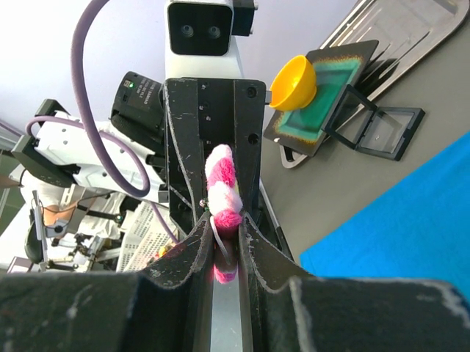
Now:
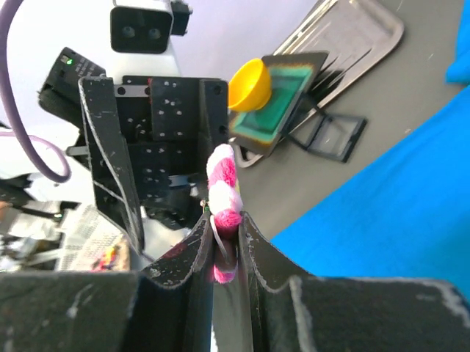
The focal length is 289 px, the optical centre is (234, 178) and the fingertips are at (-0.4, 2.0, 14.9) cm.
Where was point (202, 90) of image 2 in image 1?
[234, 92]
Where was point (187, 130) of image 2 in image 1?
[215, 137]
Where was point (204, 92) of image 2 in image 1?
[235, 95]
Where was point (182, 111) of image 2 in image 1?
[211, 117]
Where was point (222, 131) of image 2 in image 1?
[252, 139]
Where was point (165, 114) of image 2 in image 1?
[198, 120]
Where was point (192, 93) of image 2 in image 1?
[222, 96]
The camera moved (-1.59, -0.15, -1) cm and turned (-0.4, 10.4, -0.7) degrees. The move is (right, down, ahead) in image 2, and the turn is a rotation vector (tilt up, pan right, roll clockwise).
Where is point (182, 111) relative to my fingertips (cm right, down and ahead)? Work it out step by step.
Same point in image 1: (211, 117)
Lens distortion: small
Without the rotation = (211, 117) rotated by (0.4, -10.4, 0.7) degrees = (158, 112)
Shift in x = 158 − 182 = -24 px
Pixels from centre = 158 − 234 = -76 px
Depth = (focal length × move right − pixels from centre × move ahead) / shift = (289 × (-1.59) − (-76) × (-1)) / (-24) = (-459.51 − 76) / (-24) = -535.51 / (-24) = 22.3 cm
Right of the camera = (x − centre x) × depth / focal length = (182 − 234) × 22.3 / 289 = -4.0 cm
Down from the camera = (y − centre y) × depth / focal length = (111 − 178) × 22.3 / 289 = -5.2 cm
From the fingertips = (right, down, depth) − fingertips = (-4.0, -5.2, 22.3) − (-0.4, 2.0, 14.9) = (-3.6, -7.2, 7.4) cm
Would the fingertips close on that exact spot? no
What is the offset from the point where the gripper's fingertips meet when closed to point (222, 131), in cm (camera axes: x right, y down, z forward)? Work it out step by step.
Same point in image 1: (252, 139)
Lens distortion: small
Without the rotation = (252, 139) rotated by (0.4, -10.4, 0.7) degrees = (200, 137)
Shift in x = 200 − 222 = -22 px
Pixels from centre = 200 − 234 = -34 px
Depth = (focal length × move right − pixels from centre × move ahead) / shift = (289 × (-1.59) − (-34) × (-1)) / (-22) = (-459.51 − 34) / (-22) = -493.51 / (-22) = 22.4 cm
Right of the camera = (x − centre x) × depth / focal length = (222 − 234) × 22.4 / 289 = -0.9 cm
Down from the camera = (y − centre y) × depth / focal length = (131 − 178) × 22.4 / 289 = -3.6 cm
From the fingertips = (right, down, depth) − fingertips = (-0.9, -3.6, 22.4) − (-0.4, 2.0, 14.9) = (-0.5, -5.6, 7.5) cm
Would the fingertips close on that exact spot? no
